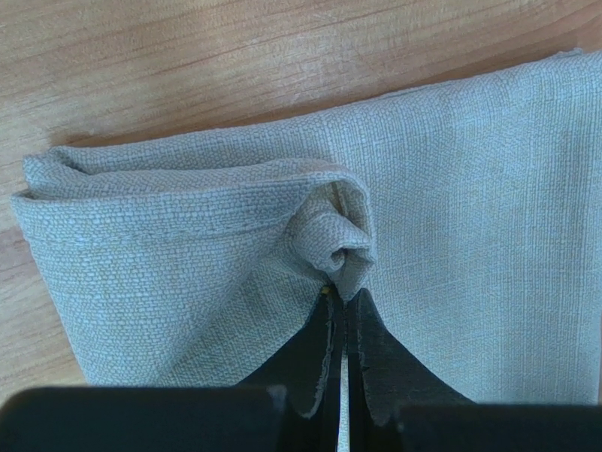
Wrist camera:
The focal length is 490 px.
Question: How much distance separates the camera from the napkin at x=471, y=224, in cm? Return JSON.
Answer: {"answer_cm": 15.4}

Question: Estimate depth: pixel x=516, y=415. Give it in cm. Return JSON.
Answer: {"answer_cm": 3.1}

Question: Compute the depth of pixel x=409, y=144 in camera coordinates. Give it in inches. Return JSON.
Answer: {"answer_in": 5.5}

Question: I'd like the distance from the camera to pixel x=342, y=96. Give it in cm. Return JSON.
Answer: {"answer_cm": 13.6}

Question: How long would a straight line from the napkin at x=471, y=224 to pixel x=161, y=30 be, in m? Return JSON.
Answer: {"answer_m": 0.106}

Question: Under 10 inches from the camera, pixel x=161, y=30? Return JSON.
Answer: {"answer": true}

